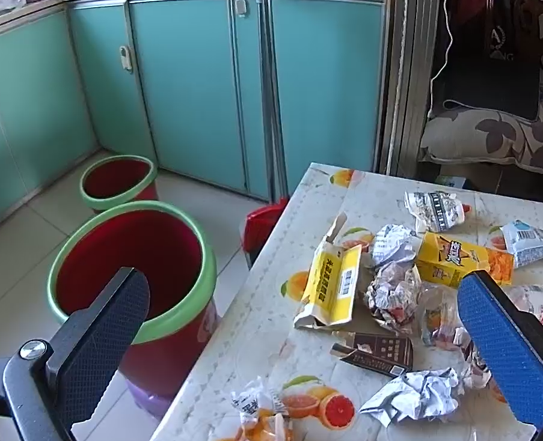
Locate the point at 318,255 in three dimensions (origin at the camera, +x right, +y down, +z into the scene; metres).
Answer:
(0.059, 0.045, 0.469)

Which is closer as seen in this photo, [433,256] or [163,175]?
[433,256]

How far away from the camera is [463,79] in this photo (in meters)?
0.87

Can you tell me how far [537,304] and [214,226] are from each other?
100.7cm

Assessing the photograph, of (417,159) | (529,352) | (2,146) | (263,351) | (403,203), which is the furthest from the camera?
(2,146)

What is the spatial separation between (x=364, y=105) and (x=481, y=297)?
2.785ft

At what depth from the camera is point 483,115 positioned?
29.15 inches

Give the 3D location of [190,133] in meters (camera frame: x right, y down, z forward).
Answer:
(-0.283, -0.294, 1.236)

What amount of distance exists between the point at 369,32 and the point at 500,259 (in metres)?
0.59

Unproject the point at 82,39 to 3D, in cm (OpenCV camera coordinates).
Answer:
(-78.5, -68.7, 121.8)

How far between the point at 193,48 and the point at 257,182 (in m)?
0.48

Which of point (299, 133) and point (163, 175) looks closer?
point (299, 133)

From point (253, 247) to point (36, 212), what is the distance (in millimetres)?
968

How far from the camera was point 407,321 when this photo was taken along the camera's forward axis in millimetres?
403

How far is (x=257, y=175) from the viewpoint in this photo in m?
1.20

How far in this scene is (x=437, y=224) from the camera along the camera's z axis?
20.52 inches

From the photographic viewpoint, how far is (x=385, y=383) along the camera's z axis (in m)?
0.37

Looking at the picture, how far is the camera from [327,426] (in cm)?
33.6

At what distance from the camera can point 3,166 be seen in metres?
1.18

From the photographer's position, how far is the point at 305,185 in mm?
633

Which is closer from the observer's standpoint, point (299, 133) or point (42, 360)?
point (42, 360)

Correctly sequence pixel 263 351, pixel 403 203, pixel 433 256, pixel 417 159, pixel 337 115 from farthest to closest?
pixel 337 115 → pixel 417 159 → pixel 403 203 → pixel 433 256 → pixel 263 351

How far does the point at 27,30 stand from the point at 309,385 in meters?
1.48
